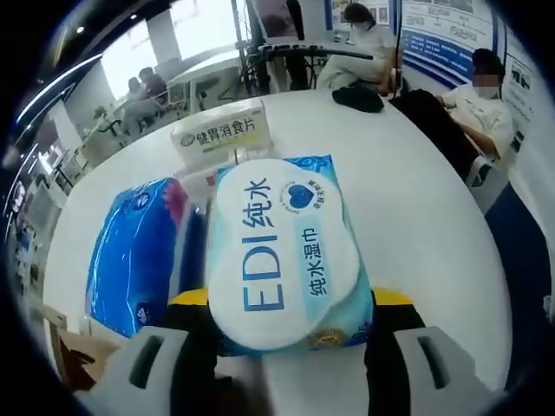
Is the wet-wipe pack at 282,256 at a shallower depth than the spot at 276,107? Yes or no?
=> Yes
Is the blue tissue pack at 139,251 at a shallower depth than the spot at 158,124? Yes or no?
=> Yes
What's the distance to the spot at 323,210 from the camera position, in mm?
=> Approximately 97 mm
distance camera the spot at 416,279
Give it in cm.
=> Approximately 11.9 cm
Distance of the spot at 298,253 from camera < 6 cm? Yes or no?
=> No
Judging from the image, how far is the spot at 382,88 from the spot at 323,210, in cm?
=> Approximately 142.7 cm
